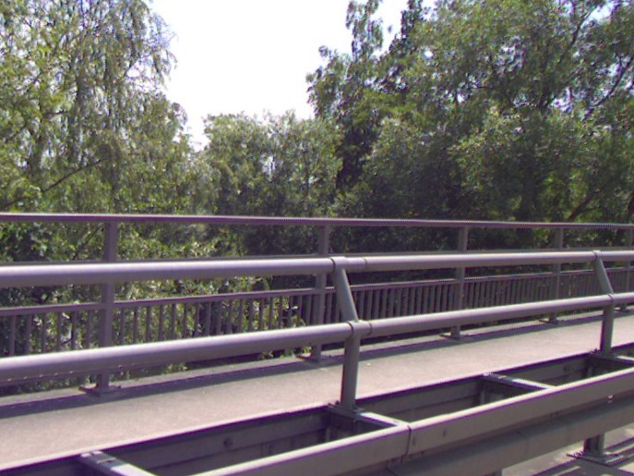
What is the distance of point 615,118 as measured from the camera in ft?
133

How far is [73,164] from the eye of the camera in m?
14.0

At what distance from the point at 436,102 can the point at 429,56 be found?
2096 millimetres

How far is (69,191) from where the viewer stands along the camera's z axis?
15.0 m

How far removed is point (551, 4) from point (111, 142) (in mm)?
26688

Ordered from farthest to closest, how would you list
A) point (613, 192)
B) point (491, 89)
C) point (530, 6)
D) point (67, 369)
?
point (491, 89), point (613, 192), point (530, 6), point (67, 369)

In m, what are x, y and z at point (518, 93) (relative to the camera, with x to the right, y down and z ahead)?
(8.20, -5.88, 41.61)

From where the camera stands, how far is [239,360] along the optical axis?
25.0ft

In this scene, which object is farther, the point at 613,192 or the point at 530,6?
the point at 613,192

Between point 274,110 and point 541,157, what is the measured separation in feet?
41.2

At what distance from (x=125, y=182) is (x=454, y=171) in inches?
1038

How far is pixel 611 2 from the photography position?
40539mm

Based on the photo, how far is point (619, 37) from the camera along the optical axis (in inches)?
1569

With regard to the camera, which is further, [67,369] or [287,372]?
[287,372]

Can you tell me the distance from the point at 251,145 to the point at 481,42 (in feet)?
34.8

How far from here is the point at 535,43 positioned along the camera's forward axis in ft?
132

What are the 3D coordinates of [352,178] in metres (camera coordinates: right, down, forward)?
(1.65, -2.87, 47.80)

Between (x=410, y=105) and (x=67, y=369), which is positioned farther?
(x=410, y=105)

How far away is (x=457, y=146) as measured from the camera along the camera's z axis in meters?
34.7

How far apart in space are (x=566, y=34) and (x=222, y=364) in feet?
125

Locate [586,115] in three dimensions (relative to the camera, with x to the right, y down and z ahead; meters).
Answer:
(10.81, -4.89, 41.57)

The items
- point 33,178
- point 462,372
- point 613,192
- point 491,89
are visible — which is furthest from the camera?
point 491,89

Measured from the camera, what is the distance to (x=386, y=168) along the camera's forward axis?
4027cm
